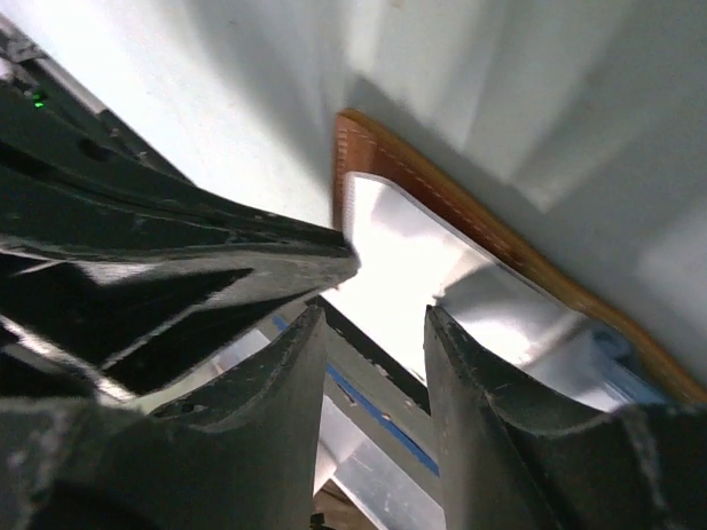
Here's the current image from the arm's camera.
How far is the brown leather folding wallet at (374, 152) from where the fingertips are?
A. 27 millimeters
B. 14 millimeters
C. 98 millimeters
D. 51 millimeters
D

